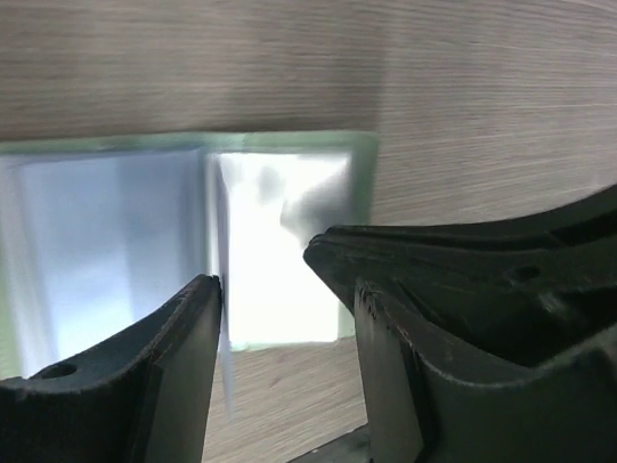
The distance from the surface at (x=524, y=352) to the surface at (x=82, y=322) is 162 millimetres.
The 3D distance between the surface at (x=281, y=437) and the surface at (x=122, y=183) comes to 186 millimetres.
The 3D distance between the surface at (x=327, y=293) and the surface at (x=134, y=120) comes to 134 millimetres.
